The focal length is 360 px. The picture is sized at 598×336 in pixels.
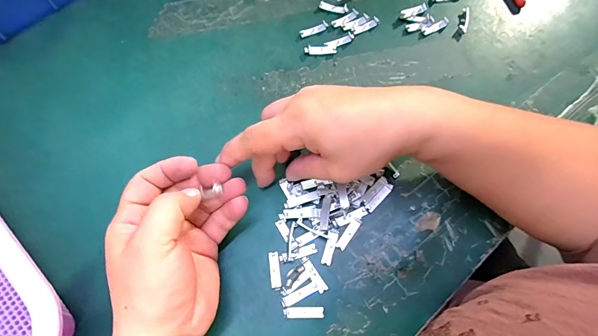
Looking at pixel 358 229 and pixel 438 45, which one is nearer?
pixel 358 229

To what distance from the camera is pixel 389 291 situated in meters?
0.268

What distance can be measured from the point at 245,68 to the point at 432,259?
23.4 cm

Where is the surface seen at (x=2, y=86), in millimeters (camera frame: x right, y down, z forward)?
(-275, -76, 332)

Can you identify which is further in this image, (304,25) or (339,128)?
(304,25)

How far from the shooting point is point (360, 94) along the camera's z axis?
232mm

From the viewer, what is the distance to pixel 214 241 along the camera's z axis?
0.836 ft

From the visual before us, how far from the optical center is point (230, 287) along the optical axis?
0.876 feet

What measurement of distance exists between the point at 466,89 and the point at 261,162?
0.677 feet

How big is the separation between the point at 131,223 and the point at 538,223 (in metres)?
0.274

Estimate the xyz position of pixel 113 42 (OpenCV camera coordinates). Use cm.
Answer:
(-18.2, -12.3, 35.1)

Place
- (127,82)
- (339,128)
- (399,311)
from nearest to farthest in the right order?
(339,128) → (399,311) → (127,82)

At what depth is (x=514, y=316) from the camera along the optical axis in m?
0.184

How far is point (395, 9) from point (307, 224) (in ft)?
0.772

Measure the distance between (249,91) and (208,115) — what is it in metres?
0.044

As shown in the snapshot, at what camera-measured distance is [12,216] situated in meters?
0.282

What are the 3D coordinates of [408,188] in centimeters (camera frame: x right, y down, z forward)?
(9.1, 1.7, 29.6)

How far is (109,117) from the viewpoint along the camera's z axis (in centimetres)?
31.7

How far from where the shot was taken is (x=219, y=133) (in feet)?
1.033

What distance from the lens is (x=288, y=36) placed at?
0.348 meters

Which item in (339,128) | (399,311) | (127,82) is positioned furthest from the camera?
(127,82)

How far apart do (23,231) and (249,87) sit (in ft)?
0.708
